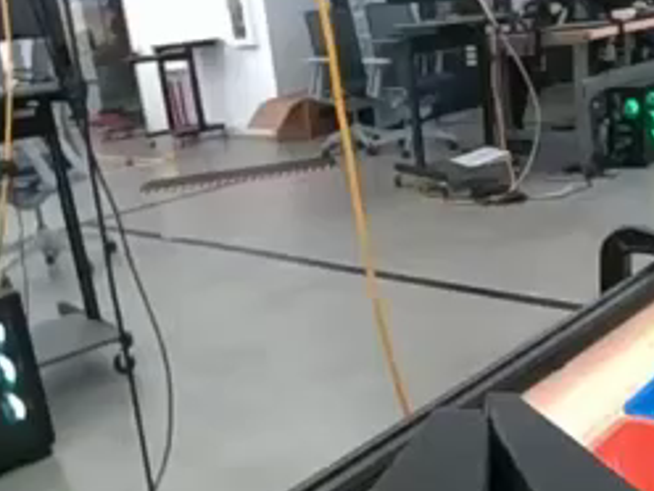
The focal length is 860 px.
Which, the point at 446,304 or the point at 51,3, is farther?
the point at 446,304

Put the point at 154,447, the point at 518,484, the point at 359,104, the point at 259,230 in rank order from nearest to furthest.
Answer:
the point at 518,484
the point at 154,447
the point at 259,230
the point at 359,104

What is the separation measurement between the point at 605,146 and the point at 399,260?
1.85 metres

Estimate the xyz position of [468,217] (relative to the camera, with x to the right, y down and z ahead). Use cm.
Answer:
(67.0, -12.9, 399.4)

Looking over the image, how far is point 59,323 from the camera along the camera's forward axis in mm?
3113

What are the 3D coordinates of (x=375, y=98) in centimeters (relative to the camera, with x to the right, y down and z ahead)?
(30.4, -87.4, 515.7)

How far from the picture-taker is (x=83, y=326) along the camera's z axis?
3.04 metres

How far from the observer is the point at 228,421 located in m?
2.42

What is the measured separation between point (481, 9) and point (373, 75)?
77.4 centimetres

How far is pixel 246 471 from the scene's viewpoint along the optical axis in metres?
2.14

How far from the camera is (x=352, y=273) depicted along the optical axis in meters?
3.50

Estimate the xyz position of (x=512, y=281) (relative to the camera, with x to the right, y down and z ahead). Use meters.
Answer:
(0.681, 0.130, 3.066)

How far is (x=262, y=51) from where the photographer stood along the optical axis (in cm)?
624.4

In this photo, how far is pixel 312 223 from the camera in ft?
14.33

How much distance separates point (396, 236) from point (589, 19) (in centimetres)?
204.8

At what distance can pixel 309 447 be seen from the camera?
2.19 metres

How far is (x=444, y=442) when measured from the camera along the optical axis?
89 millimetres

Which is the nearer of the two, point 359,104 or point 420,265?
point 420,265

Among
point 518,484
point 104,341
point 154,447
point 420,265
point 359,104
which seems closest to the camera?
point 518,484

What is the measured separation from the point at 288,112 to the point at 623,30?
2411mm

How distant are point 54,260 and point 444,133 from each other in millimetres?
2610

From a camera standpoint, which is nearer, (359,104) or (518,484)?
(518,484)

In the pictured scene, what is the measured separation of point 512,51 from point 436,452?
482.9cm
